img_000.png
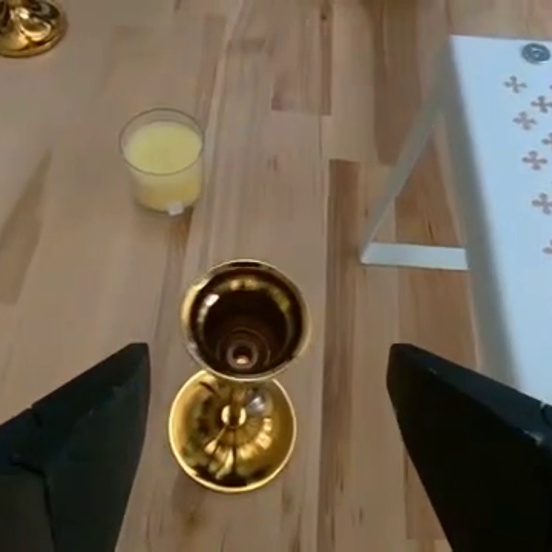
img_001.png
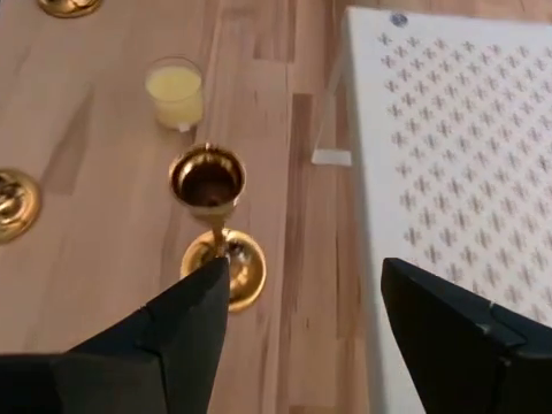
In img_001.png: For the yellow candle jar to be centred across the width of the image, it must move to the right.
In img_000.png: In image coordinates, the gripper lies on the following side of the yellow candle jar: right.
